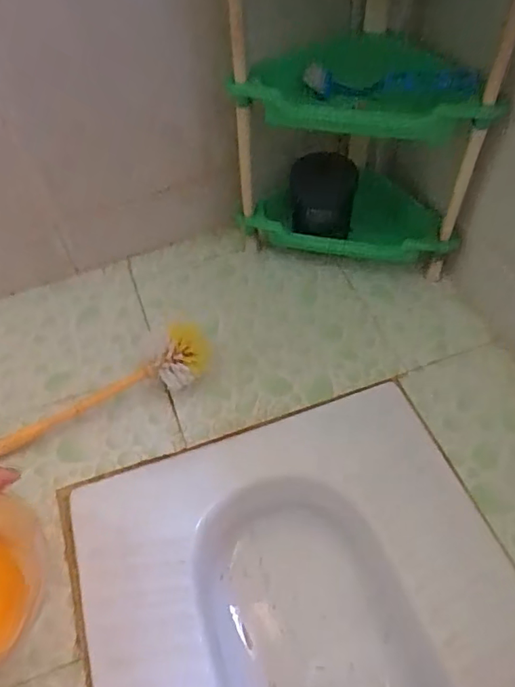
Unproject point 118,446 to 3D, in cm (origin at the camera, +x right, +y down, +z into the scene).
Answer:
(-17.0, 12.6, 65.2)

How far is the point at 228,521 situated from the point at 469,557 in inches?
10.65

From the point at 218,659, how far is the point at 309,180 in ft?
2.078

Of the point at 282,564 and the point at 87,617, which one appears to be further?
the point at 282,564

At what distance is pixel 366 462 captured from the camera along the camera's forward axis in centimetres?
64.1

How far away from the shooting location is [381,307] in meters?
0.791

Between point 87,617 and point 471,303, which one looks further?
point 471,303

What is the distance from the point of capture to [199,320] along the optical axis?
793 mm

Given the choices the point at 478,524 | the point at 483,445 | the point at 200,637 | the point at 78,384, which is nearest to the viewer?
the point at 200,637

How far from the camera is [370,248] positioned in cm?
80.3

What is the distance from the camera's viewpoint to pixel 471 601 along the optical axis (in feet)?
1.767

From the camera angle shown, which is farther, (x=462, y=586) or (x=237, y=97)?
(x=237, y=97)

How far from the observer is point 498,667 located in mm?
502

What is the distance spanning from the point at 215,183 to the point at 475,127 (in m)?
0.386

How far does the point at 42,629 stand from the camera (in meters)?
0.520

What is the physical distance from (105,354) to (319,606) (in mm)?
431

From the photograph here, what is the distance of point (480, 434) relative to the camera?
2.141 ft

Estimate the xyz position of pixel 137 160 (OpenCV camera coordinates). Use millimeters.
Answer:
(-176, -270, 787)

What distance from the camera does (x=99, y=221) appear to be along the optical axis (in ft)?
2.829

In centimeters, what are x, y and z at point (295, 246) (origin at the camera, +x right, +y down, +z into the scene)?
(5.9, -15.1, 83.7)

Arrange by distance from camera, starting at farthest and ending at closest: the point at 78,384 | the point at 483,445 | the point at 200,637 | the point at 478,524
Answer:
the point at 78,384
the point at 483,445
the point at 478,524
the point at 200,637

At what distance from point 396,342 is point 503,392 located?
0.489 feet

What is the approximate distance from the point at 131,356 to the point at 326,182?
1.256ft
